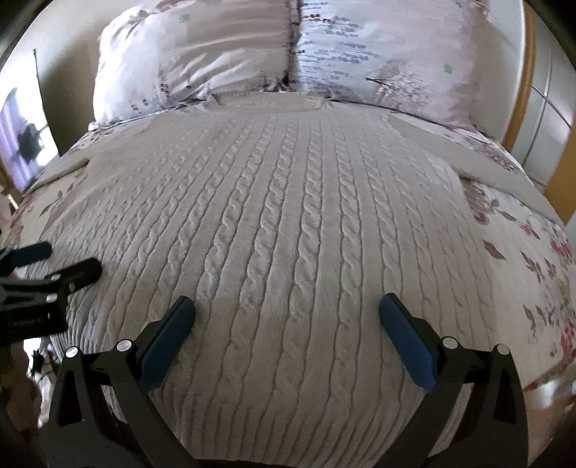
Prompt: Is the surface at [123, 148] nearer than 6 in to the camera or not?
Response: no

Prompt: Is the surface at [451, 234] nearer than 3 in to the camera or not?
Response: no

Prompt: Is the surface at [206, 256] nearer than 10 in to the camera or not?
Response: yes

